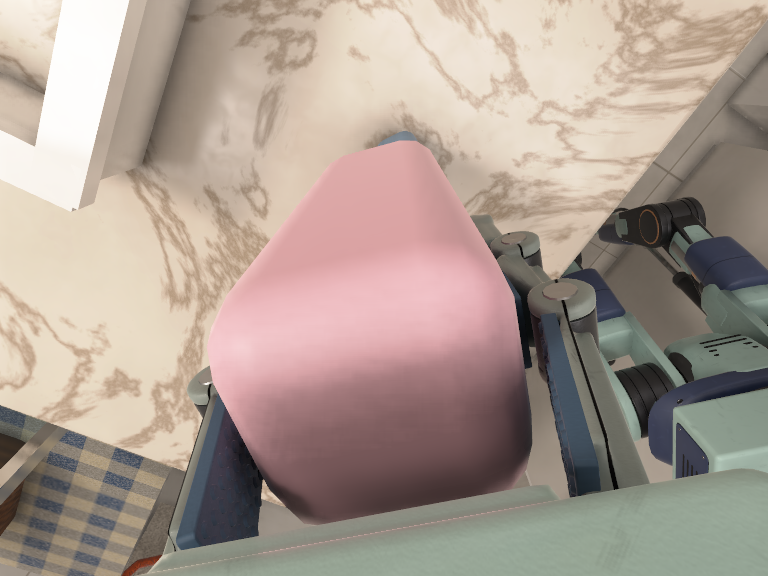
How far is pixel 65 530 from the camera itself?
1.022 meters

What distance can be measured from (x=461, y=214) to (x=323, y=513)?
0.251 ft

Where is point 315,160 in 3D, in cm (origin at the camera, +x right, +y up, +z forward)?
(-8.3, 15.4, 51.8)

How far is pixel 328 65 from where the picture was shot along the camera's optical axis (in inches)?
18.64

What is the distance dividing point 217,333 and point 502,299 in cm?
5.4

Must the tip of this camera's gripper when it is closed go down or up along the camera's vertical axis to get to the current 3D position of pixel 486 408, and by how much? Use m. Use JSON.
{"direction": "down", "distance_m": 0.024}

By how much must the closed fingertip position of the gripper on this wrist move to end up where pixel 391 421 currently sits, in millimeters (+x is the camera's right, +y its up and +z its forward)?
(-1, -26, -90)

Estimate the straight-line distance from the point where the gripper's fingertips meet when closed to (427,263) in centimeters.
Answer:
9.4

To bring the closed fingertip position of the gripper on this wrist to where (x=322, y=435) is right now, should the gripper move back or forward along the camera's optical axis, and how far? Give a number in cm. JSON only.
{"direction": "back", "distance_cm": 8.8}

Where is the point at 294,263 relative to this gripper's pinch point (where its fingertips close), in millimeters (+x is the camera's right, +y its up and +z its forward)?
(-21, 4, -82)

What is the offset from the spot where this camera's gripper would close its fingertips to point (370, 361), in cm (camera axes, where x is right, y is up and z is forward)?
(-0.5, -1.4, -9.5)

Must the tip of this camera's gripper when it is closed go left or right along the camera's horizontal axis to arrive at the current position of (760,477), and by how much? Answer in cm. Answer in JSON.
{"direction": "right", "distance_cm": 3.3}

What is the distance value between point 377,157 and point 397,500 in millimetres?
149

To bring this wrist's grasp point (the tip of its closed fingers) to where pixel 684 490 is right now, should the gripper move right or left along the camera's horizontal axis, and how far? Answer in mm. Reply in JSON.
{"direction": "right", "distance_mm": 26}

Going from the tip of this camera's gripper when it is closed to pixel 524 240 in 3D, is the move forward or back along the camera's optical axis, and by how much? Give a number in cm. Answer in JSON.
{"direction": "back", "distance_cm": 3.0}

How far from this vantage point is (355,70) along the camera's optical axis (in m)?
0.476

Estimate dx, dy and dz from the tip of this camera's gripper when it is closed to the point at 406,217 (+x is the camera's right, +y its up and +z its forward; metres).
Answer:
(0.003, 0.015, -0.073)

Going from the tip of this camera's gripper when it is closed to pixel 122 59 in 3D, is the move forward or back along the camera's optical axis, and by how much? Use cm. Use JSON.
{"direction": "forward", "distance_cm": 18.8}

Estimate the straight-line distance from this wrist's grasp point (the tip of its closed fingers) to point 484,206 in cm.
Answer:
40.5

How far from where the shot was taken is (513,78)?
0.478 meters
